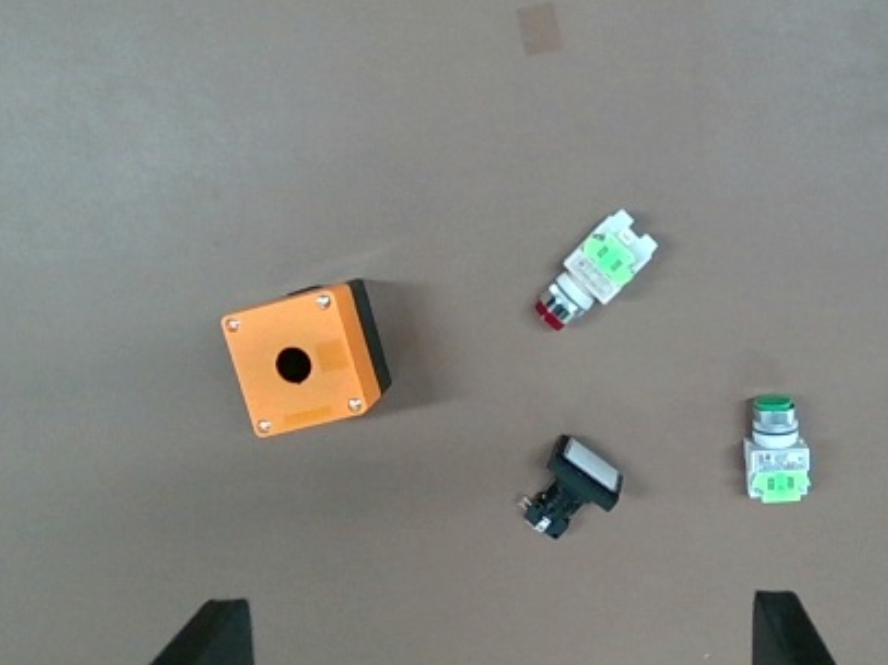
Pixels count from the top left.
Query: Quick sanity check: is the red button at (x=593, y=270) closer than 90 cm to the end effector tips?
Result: yes
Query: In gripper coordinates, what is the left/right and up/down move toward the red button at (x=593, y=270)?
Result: 2.9 cm right, then 4.5 cm up
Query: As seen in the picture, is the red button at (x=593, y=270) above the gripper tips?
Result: yes
